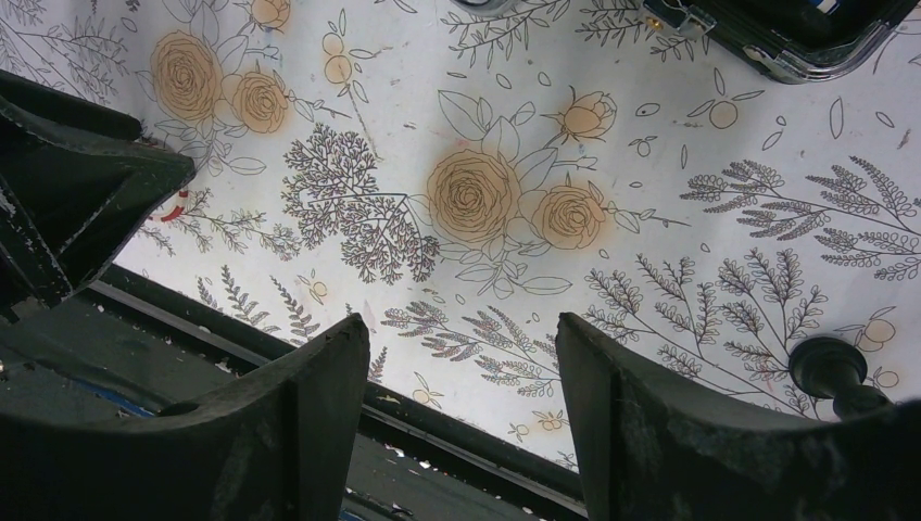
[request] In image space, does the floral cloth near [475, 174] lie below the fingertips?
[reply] no
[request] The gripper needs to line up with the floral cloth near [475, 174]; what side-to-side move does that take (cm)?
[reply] 0.5 right
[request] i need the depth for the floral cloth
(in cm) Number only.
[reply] 19.5
